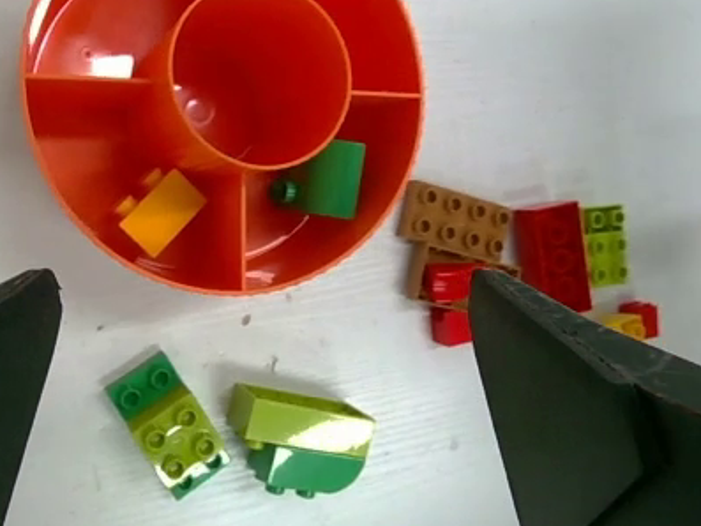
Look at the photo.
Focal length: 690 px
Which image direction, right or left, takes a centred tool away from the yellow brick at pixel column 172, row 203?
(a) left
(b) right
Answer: b
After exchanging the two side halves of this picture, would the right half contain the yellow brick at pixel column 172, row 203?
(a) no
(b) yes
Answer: b
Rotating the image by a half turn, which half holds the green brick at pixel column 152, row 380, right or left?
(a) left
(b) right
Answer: b
